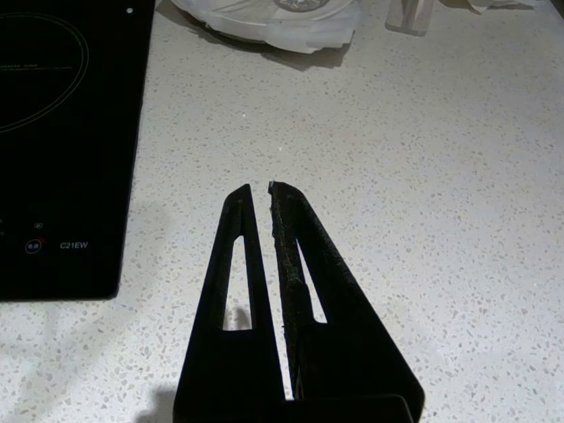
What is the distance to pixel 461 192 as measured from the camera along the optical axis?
1.270ft

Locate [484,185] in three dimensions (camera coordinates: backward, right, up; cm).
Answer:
(-39.3, 17.2, 2.2)

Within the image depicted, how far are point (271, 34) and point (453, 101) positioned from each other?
0.190 m

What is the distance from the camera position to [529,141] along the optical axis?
1.397ft

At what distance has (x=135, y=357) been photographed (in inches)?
11.31

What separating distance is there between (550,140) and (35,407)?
0.479 m

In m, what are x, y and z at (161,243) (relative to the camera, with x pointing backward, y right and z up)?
(-0.334, -0.096, -0.025)

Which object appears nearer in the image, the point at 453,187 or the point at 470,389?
the point at 470,389

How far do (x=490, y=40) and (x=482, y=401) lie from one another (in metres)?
0.387

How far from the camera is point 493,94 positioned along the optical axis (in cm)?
45.6

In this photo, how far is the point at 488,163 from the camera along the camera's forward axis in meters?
0.408

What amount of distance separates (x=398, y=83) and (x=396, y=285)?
222 millimetres

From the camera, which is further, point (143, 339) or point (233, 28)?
point (233, 28)

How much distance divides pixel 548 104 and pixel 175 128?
365 mm

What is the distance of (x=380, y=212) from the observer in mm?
368

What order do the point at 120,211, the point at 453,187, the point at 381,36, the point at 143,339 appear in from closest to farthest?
the point at 143,339
the point at 120,211
the point at 453,187
the point at 381,36

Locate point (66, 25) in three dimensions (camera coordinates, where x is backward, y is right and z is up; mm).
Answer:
(-461, -242, 209)

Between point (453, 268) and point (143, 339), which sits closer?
point (143, 339)

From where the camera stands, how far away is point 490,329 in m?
0.323

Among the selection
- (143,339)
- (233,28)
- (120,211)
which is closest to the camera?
(143,339)

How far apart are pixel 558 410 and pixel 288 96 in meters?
0.325

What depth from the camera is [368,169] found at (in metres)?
0.392

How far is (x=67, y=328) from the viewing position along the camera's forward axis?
293mm
